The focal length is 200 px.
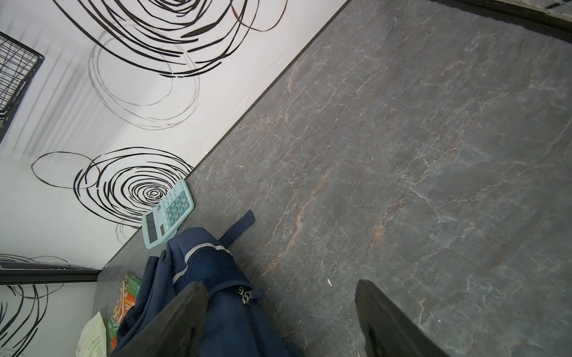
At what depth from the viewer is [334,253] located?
0.868ft

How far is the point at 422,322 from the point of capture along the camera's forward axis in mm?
194

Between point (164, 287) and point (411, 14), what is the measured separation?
20.69 inches

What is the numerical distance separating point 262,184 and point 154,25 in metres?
0.33

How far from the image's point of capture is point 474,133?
0.718ft

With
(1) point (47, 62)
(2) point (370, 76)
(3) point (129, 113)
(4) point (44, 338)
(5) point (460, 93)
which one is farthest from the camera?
(4) point (44, 338)

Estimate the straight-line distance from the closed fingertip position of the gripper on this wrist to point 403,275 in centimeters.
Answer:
18.7

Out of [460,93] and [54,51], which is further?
[54,51]

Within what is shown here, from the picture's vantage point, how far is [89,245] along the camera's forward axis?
671 mm

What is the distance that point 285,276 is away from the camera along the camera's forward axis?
294 millimetres

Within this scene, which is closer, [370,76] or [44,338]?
[370,76]

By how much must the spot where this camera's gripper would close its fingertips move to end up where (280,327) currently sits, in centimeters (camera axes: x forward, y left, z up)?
(18.0, -0.2, -14.4)

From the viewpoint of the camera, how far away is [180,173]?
1.960 ft

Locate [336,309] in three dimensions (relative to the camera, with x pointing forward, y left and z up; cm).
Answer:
(24.2, -6.8, -15.1)

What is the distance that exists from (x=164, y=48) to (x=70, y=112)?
0.23m

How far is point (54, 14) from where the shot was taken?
0.31m

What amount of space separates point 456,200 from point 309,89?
287 mm

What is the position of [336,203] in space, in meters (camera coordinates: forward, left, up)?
(0.285, -0.081, -0.036)

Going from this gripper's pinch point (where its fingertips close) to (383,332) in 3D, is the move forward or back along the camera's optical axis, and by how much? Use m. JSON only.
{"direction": "back", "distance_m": 0.024}

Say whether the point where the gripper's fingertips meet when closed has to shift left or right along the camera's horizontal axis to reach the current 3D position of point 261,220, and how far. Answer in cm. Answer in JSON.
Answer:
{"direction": "left", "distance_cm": 3.3}

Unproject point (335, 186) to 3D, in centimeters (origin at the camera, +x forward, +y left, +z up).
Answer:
(29.4, -8.2, -1.4)

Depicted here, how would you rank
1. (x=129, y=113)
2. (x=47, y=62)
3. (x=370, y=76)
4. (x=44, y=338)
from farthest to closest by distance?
(x=44, y=338) > (x=129, y=113) > (x=47, y=62) > (x=370, y=76)

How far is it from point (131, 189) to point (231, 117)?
35.8 centimetres

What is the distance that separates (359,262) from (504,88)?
240 millimetres

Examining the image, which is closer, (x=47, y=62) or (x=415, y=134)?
(x=415, y=134)

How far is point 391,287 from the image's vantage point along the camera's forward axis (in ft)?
0.71

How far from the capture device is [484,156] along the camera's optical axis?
207 mm
